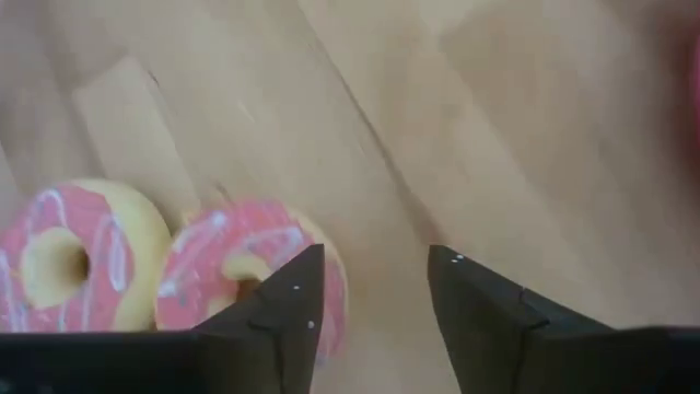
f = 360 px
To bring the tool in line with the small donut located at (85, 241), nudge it left.
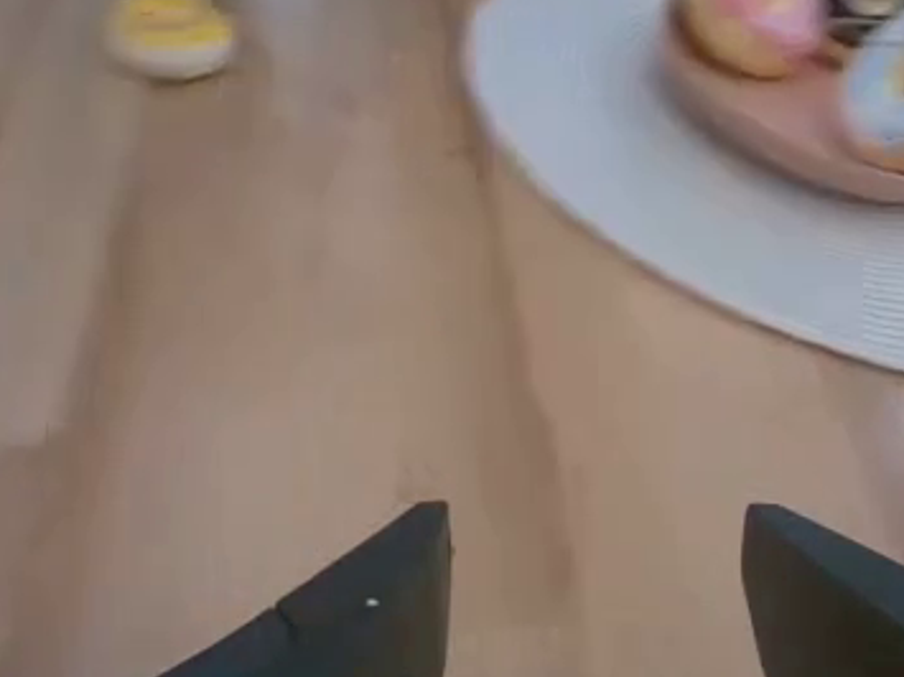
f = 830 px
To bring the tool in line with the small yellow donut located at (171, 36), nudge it left.
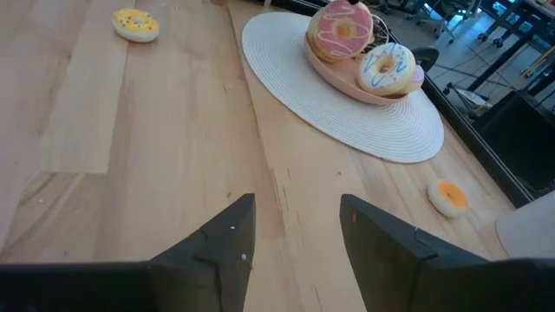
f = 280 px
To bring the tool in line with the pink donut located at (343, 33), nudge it right.
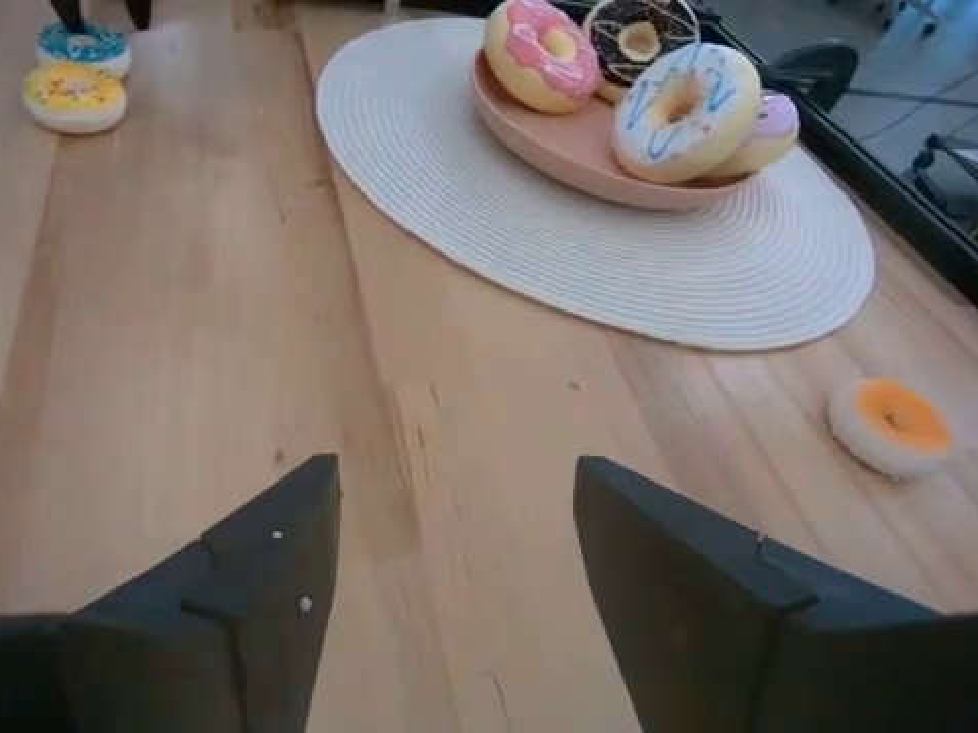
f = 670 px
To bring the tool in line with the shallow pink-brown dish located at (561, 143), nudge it right.
